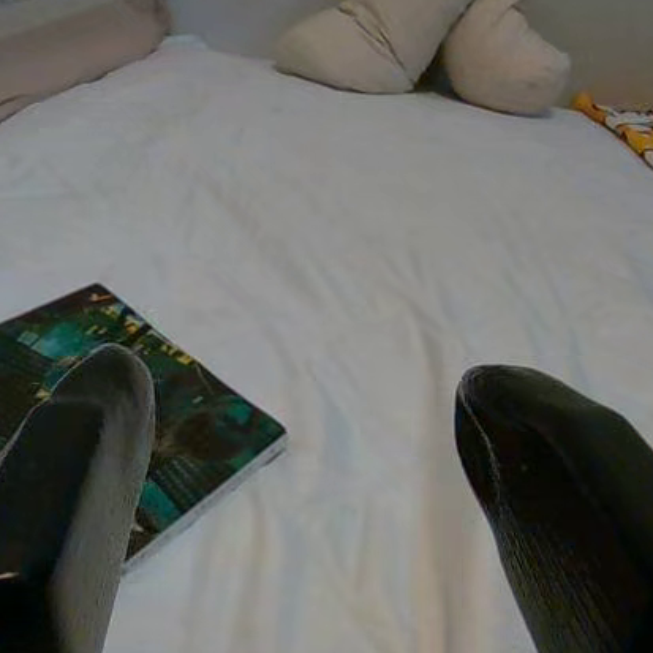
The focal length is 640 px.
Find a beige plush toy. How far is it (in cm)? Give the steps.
Pixel: (419, 2)
Opposite edges: (288, 32), (535, 32)
Size in pixels = 535 - 288 = 247 px
Actual size: about 39.6 cm
Depth = focal length * actual size / size in pixels = 640 * 39.6 / 247 = 102.6 cm
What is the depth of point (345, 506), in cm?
28.5
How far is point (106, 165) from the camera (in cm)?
60.2
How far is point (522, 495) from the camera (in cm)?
8.1
